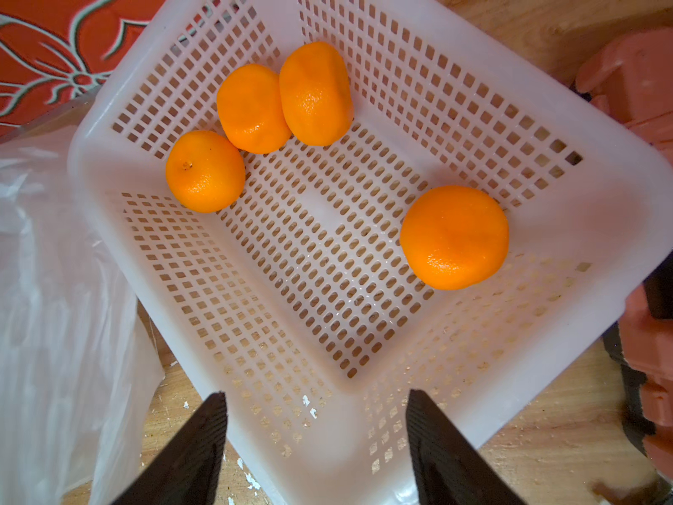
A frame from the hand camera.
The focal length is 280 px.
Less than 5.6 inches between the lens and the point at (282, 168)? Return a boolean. False
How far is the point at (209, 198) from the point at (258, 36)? Looks like 6.3 inches.
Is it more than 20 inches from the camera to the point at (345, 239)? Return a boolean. False
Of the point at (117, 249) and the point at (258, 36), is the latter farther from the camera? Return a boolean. True
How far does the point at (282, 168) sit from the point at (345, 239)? About 3.9 inches apart.
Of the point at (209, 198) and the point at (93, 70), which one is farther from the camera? Farther: the point at (93, 70)
